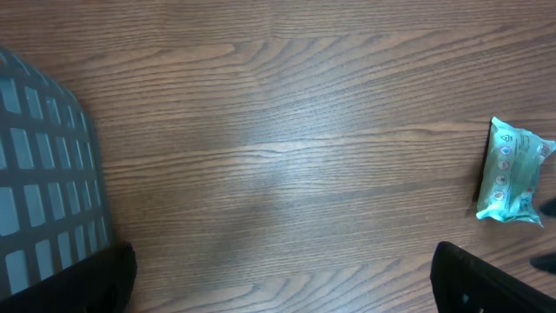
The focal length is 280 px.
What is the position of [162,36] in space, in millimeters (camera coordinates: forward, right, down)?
(324, -135, -140)

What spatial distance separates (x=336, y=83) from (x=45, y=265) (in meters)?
0.319

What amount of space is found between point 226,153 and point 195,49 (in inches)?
4.99

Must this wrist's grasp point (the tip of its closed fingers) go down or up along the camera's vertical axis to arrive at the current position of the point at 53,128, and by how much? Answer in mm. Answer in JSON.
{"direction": "up", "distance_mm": 57}

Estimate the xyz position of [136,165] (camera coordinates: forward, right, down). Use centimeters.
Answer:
(31.8, -16.1, 0.9)

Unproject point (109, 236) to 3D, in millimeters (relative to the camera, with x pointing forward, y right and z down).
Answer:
(292, -177, 82)

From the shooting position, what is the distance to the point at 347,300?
0.341m

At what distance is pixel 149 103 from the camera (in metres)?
0.321

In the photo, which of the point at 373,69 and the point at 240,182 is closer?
the point at 240,182

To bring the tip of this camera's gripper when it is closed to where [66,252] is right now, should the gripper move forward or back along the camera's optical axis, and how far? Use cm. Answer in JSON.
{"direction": "forward", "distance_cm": 10.6}

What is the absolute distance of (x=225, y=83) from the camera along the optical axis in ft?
1.085

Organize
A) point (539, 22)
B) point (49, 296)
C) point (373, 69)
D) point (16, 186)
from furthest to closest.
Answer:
point (539, 22)
point (373, 69)
point (16, 186)
point (49, 296)

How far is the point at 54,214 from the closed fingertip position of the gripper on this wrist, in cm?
18.7

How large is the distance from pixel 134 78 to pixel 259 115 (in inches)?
5.82

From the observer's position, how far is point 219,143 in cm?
32.8

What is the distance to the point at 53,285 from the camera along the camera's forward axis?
6.6 cm

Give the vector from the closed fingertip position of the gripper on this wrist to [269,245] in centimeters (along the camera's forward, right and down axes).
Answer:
(23.7, -1.0, 7.0)

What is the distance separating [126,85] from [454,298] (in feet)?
1.146

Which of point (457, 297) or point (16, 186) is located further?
point (16, 186)

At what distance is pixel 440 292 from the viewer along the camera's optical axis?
82mm

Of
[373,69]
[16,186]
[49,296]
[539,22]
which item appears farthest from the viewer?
[539,22]

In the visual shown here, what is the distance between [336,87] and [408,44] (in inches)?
4.41

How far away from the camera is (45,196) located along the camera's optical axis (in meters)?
0.191

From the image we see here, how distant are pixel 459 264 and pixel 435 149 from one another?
322 mm

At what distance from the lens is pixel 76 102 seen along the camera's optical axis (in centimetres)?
28.0

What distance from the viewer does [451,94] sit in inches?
14.27

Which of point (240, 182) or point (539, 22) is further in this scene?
point (539, 22)
